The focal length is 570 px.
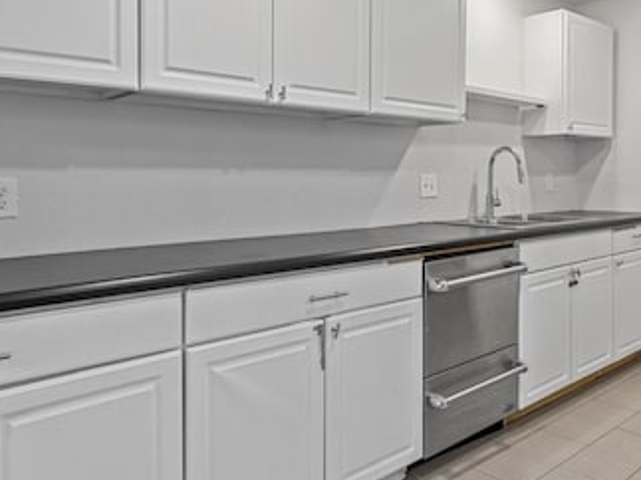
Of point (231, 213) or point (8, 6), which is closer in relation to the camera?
point (8, 6)

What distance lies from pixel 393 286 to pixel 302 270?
0.38 m

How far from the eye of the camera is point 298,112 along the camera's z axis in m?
2.35

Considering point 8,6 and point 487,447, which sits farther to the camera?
point 487,447

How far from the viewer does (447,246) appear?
2.16 m

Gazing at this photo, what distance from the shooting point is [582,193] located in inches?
147

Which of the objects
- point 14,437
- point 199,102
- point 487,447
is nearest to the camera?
point 14,437

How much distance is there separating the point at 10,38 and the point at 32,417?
0.94m

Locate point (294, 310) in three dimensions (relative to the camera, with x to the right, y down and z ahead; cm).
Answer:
(-6, 21, 184)

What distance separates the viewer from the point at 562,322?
8.93 ft

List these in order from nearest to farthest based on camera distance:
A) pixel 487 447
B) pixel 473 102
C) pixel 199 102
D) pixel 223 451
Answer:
pixel 223 451, pixel 199 102, pixel 487 447, pixel 473 102

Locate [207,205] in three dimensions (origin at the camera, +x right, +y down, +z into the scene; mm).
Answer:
(-402, -142, 2261)

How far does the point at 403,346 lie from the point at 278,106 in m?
0.98

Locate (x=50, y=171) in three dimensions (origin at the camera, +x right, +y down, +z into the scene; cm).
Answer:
(-82, -23, 197)

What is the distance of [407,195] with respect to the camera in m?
2.84

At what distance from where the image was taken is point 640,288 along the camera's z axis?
3182 mm

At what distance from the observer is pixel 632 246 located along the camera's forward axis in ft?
10.2

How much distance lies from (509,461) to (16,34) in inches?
88.9

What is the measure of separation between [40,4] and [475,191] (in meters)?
2.26

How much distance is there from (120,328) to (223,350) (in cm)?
29

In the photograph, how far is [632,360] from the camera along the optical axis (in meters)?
3.34

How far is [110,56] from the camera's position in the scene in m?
1.75

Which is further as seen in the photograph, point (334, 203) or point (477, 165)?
point (477, 165)
